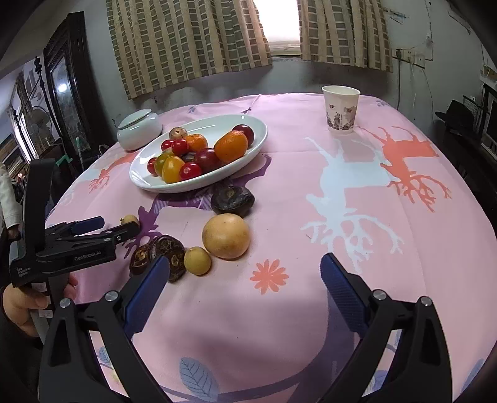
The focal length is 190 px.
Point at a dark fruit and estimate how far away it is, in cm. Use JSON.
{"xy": [232, 201], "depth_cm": 20.5}
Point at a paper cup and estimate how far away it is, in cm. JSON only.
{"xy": [341, 108], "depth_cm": 27.3}
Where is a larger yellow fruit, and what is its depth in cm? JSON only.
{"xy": [226, 236], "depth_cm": 16.6}
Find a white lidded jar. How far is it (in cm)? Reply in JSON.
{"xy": [140, 126], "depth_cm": 41.6}
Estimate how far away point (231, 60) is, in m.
0.743
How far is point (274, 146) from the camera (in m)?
0.315
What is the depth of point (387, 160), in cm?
22.5
